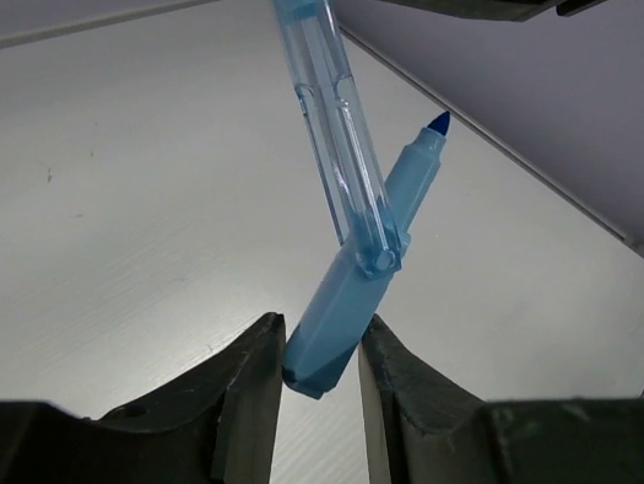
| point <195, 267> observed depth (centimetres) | 40.7 |
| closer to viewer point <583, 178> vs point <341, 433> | point <341, 433> |
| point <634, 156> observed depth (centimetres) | 57.2 |
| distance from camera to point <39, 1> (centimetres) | 56.5 |
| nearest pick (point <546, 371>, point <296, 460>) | point <296, 460> |
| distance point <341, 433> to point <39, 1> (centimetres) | 57.3 |
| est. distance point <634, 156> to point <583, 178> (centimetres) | 6.7 |
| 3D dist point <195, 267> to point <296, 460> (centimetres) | 17.7 |
